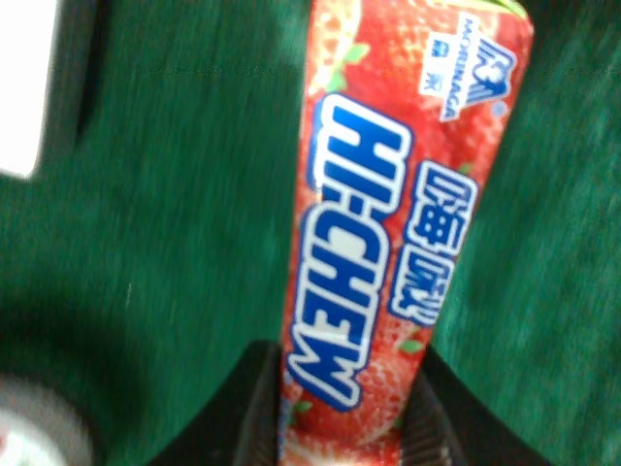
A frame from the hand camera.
* **shallower of point (494, 349) and point (196, 443):** Point (196, 443)
* **distance camera to the roll at (389, 243):** 8 centimetres
* **camera-nearest of point (464, 273) and point (334, 214):** Point (334, 214)
* **point (138, 90) z-depth:** 22 centimetres
* **depth to point (301, 60):** 22 centimetres
